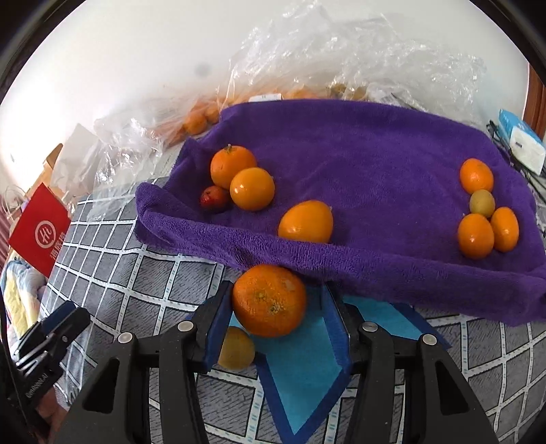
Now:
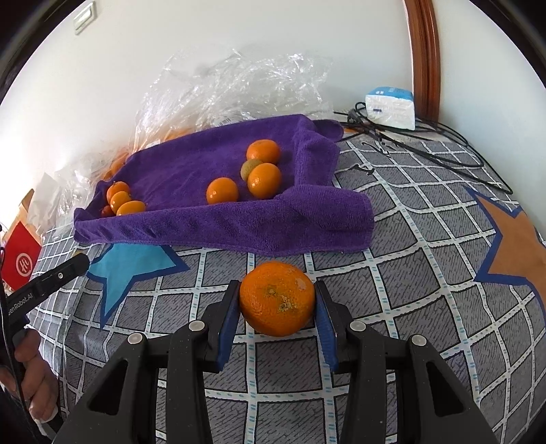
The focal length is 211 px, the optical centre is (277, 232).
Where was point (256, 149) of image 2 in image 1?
[478, 172]
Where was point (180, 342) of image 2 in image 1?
on the gripper
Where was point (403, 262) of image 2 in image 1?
out of view
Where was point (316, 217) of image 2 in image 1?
out of view
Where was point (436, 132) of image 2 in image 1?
out of view
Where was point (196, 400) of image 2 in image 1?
on the gripper
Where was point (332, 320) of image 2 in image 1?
on the gripper
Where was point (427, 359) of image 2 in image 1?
on the gripper
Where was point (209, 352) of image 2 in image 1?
on the gripper
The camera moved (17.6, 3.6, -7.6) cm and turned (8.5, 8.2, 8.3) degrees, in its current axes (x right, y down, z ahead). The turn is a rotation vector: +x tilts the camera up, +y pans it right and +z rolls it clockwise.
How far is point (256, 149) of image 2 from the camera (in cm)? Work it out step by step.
In image 1: (478, 172)
Lens distortion: too large to triangulate
Depth by eye ≈ 22.3 cm
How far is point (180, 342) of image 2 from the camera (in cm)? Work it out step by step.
In image 1: it moves with the camera, so can't triangulate
Depth by eye ≈ 6.5 cm
